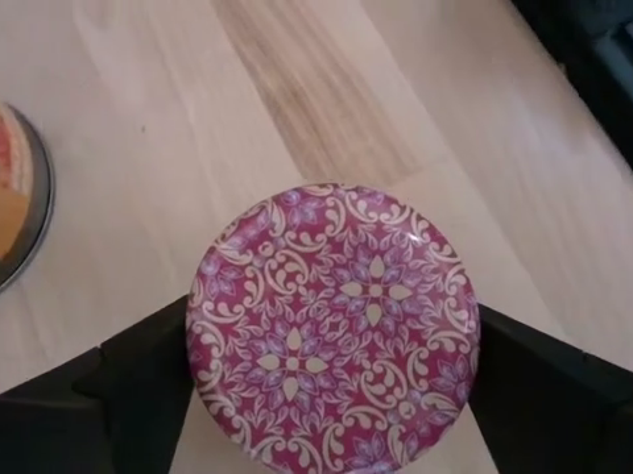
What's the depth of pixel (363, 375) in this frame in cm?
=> 8.3 cm
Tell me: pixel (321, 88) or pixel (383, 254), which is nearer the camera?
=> Pixel (383, 254)
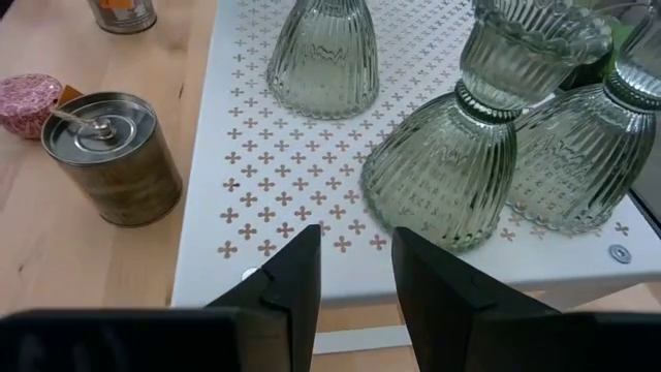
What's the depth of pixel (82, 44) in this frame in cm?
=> 42.6 cm
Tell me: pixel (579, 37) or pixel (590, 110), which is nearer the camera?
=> Pixel (579, 37)
